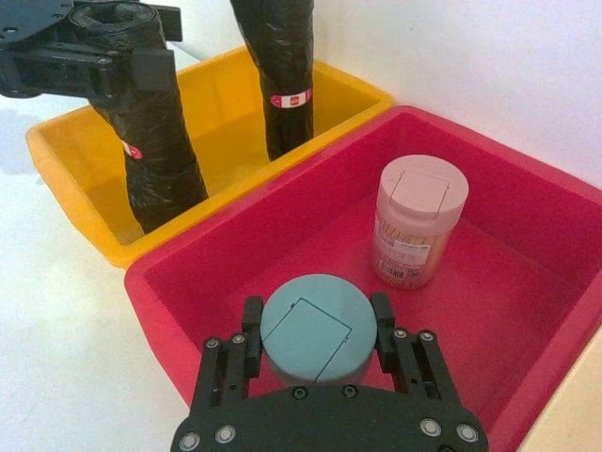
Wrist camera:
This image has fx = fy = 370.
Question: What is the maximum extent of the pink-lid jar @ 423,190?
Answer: 3.4 inches

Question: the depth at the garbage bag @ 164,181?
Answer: 9.5 inches

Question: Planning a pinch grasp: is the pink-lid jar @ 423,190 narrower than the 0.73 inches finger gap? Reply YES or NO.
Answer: NO

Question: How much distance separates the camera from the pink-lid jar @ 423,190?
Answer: 8.1 inches

